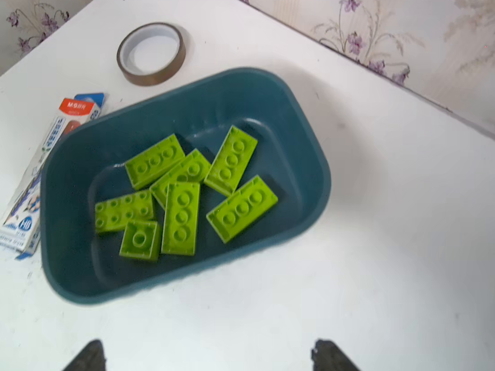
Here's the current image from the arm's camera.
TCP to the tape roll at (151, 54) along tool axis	15.1 inches
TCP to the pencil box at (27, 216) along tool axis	8.8 inches
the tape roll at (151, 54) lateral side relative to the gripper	left
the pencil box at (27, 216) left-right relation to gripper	left
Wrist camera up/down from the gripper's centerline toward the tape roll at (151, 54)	up
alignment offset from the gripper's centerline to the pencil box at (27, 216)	7.6 inches left, then 3.7 inches down
